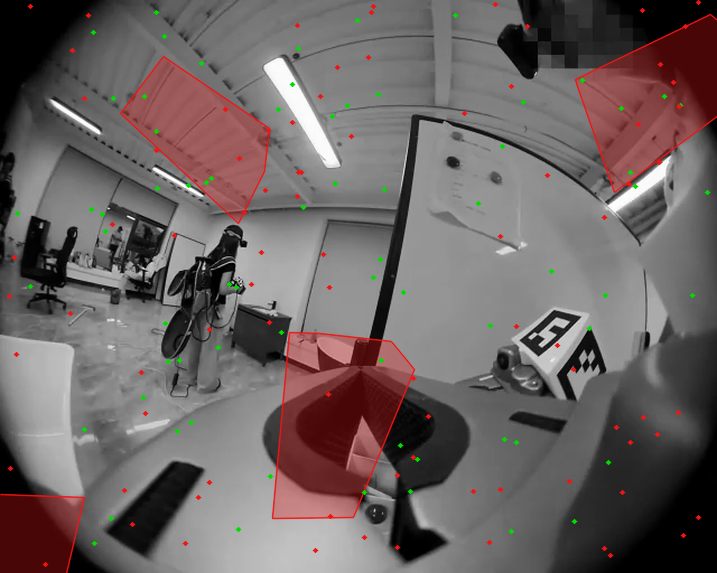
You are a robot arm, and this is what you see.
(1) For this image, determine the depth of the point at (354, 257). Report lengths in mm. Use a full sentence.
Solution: The point at (354, 257) is at a depth of 2765 millimetres.
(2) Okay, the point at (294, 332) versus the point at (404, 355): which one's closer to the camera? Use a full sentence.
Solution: For the point at (294, 332) versus the point at (404, 355), closer to the camera is the point at (404, 355).
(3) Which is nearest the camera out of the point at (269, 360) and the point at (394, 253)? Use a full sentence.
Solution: Between the point at (269, 360) and the point at (394, 253), the lens is nearest to the point at (394, 253).
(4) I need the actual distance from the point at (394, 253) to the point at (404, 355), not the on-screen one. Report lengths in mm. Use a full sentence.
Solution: The distance from the point at (394, 253) to the point at (404, 355) is 173 millimetres.
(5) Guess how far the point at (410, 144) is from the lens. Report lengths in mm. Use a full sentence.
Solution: The estimated depth of the point at (410, 144) from the camera is 322 millimetres.
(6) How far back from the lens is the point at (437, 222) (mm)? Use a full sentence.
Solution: Measured from the camera, the point at (437, 222) is 284 millimetres away.
